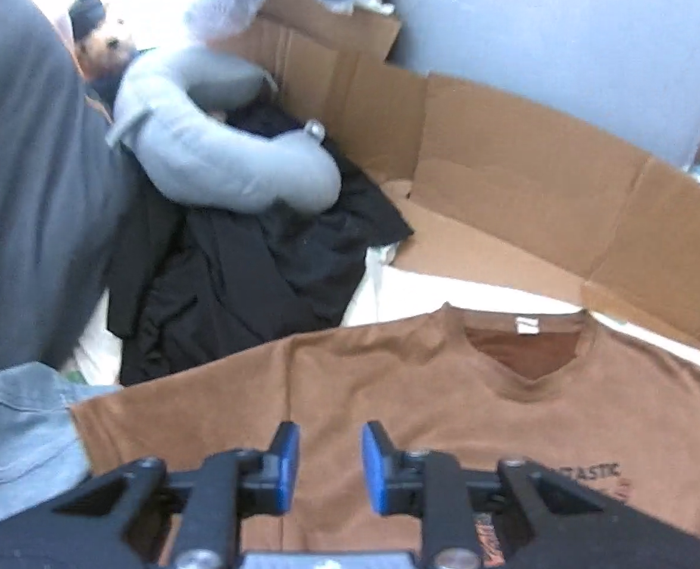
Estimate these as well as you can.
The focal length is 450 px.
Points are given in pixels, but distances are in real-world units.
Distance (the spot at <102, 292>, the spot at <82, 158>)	15.0 centimeters
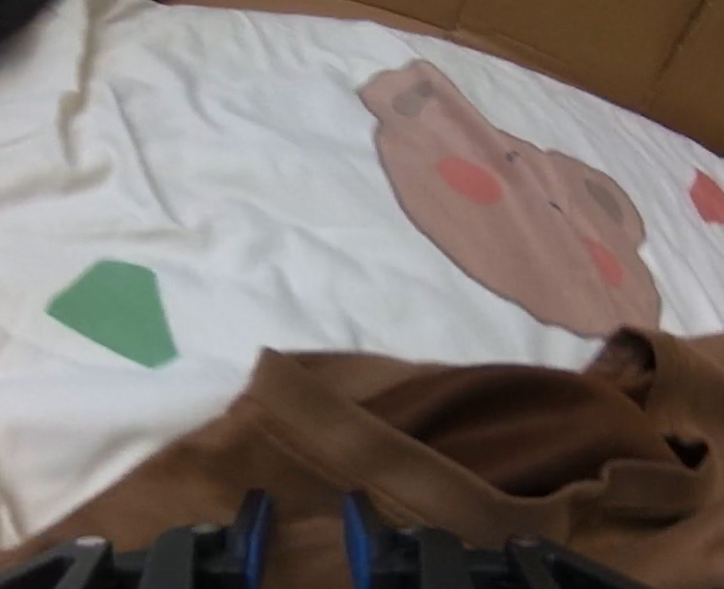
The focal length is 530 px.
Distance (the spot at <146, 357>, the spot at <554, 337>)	17.6 centimeters
